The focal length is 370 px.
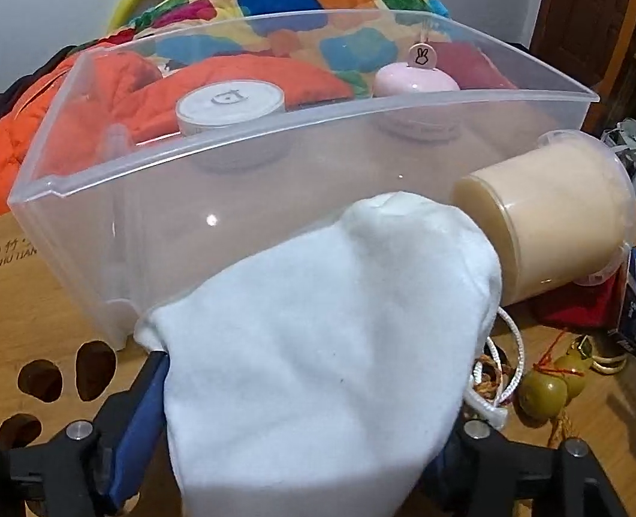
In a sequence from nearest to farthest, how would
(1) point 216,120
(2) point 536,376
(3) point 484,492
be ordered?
(3) point 484,492, (2) point 536,376, (1) point 216,120

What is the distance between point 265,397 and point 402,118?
8.9cm

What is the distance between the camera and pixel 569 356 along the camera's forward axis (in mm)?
119

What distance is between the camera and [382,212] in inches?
4.07

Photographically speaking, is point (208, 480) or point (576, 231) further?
point (576, 231)

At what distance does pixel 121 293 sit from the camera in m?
0.110

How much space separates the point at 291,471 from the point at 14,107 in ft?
1.457

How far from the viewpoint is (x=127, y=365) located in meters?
0.123

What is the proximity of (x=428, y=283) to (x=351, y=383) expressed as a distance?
3.0cm

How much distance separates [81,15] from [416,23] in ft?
4.973

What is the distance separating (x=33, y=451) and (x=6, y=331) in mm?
107

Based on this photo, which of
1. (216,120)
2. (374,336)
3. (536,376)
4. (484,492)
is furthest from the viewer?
(216,120)

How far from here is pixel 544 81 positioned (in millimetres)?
169

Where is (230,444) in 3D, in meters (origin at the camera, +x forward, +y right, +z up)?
(0.079, -0.020, -0.045)

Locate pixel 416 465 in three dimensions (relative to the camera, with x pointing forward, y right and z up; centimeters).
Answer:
(6.9, 2.3, -4.5)

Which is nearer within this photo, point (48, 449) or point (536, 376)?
point (48, 449)

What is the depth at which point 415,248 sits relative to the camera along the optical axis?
9.2 centimetres

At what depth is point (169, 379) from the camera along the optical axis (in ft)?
0.304

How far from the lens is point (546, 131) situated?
0.147 meters

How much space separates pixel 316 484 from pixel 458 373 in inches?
1.59

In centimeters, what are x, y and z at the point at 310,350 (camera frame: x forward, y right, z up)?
(9.1, -0.2, -2.3)

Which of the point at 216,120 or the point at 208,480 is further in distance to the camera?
the point at 216,120

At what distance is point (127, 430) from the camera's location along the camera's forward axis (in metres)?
0.069
